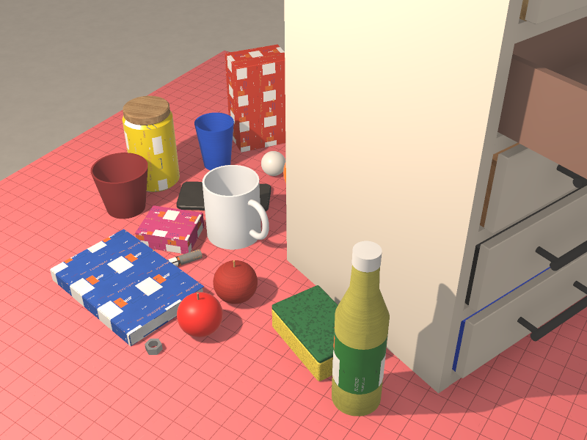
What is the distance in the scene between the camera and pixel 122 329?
0.954 meters

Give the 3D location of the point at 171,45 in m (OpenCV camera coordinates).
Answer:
(-0.610, -0.874, 3.673)

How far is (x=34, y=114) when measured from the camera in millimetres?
3116

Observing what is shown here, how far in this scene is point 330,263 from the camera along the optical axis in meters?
0.995

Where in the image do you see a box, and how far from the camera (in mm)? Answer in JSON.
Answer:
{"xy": [257, 96], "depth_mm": 1280}

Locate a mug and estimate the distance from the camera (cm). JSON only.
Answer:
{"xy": [233, 212], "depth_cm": 107.4}

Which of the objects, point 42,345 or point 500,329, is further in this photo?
point 42,345

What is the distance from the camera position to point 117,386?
2.977ft

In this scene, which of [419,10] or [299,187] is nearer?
[419,10]

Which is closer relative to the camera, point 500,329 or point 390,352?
point 500,329

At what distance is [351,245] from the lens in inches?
36.80

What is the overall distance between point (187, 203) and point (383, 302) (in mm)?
499

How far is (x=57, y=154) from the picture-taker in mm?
1331

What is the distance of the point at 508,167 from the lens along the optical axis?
70.8cm

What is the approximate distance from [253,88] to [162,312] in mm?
465

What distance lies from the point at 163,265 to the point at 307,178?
256mm

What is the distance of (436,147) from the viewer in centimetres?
73.6

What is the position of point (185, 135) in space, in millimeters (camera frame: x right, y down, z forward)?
(-204, -159, 1384)

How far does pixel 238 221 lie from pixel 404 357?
1.052 feet
